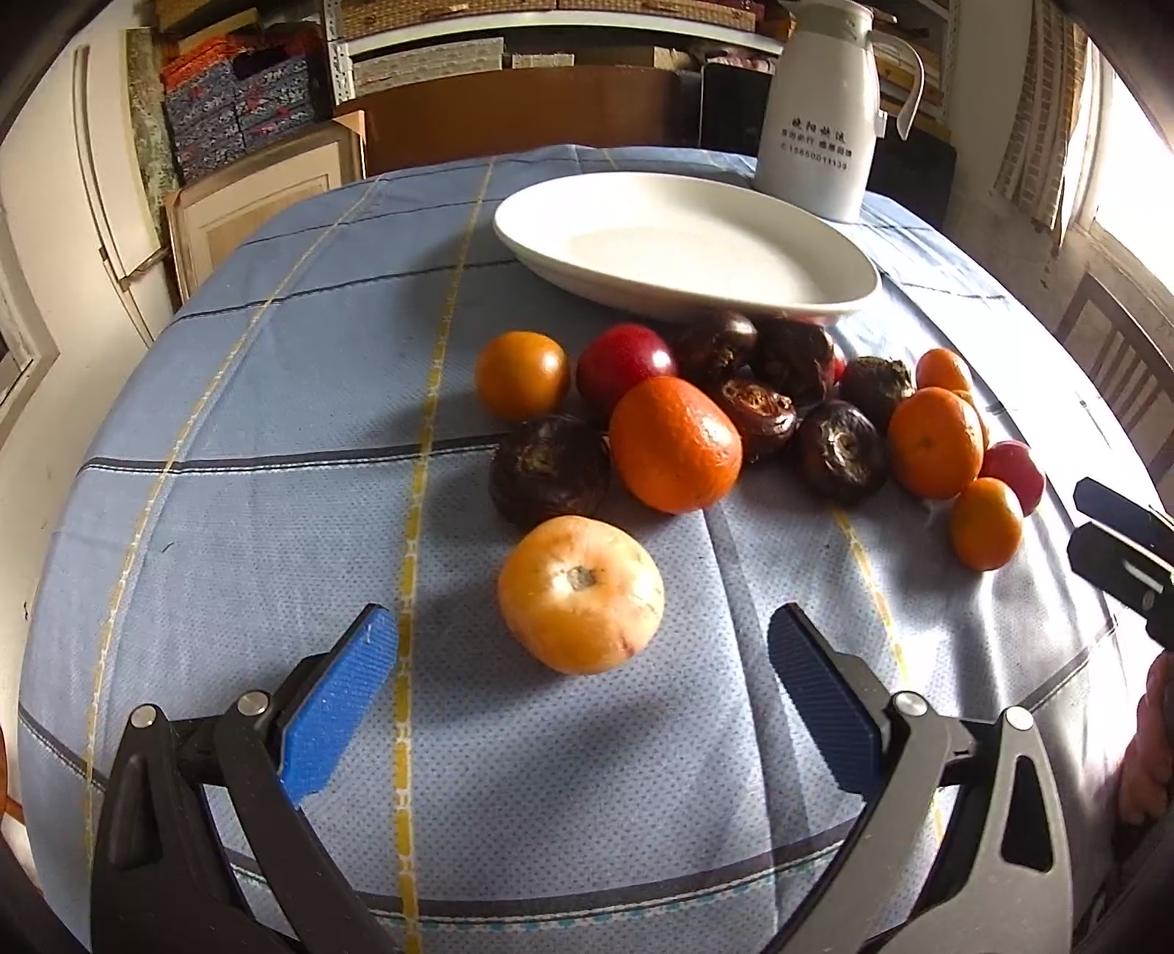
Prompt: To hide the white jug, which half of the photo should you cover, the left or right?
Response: right

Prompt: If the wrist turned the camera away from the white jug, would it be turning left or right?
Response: left

